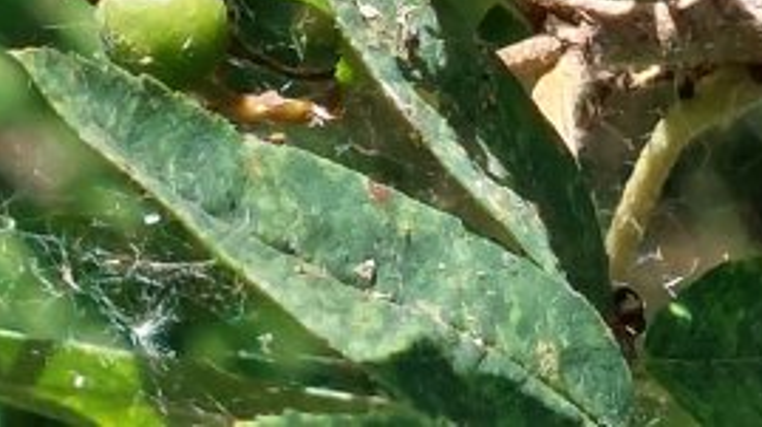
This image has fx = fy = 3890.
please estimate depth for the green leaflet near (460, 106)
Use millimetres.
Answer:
Close to 245 mm.
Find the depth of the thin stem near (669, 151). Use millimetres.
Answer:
Maybe 270 mm.
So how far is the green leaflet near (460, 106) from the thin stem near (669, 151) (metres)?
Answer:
Looks like 0.03 m.
